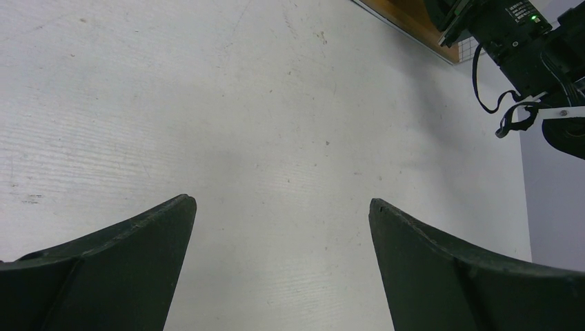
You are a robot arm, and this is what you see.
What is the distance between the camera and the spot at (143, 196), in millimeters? 223 millimeters.
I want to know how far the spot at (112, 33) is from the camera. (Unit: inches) 8.8 inches.
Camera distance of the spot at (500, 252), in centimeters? 54.4 centimeters.
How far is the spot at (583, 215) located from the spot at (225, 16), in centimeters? 75.1 centimeters.
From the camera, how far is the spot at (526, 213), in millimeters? 636 millimeters.
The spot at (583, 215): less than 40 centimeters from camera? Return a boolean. False
